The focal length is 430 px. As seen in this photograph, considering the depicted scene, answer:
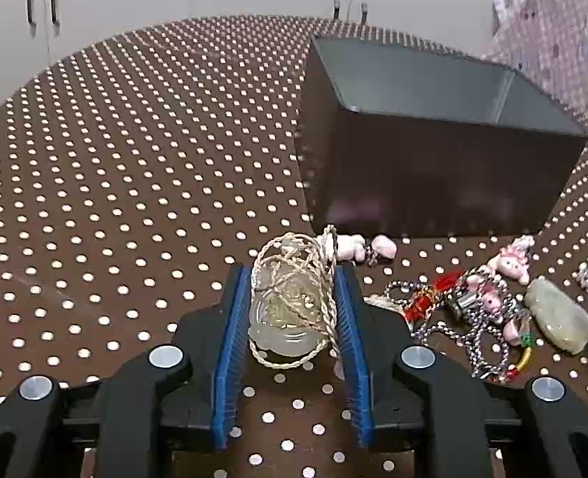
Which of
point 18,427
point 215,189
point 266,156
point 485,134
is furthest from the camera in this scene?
point 266,156

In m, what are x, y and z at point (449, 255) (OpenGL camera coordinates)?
(0.077, -0.010, -0.207)

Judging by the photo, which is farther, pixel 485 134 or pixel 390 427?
pixel 485 134

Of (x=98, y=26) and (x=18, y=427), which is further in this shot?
(x=98, y=26)

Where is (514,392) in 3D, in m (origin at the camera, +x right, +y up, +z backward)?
(0.043, -0.032, -0.075)

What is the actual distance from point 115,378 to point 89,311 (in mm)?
90

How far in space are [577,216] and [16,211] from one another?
1.097ft

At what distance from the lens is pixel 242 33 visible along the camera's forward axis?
0.40m

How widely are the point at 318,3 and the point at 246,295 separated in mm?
971

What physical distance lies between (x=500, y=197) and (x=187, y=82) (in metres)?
0.23

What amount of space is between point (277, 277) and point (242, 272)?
0.01 meters

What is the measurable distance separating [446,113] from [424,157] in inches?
4.34

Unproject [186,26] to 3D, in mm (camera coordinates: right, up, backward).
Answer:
(-112, 215, -397)

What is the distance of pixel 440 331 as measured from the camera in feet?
0.56

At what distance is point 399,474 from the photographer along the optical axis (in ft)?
0.41

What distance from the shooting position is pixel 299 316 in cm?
12.4

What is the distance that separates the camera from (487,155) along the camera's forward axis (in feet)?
0.60

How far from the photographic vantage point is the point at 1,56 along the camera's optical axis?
86.7cm

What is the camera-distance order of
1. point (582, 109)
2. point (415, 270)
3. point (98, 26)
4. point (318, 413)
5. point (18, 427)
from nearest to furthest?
point (18, 427)
point (318, 413)
point (415, 270)
point (582, 109)
point (98, 26)

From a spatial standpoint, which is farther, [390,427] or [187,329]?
[187,329]

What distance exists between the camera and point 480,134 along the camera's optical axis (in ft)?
0.57

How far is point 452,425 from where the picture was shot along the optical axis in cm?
6.4

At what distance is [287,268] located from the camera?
0.422 ft
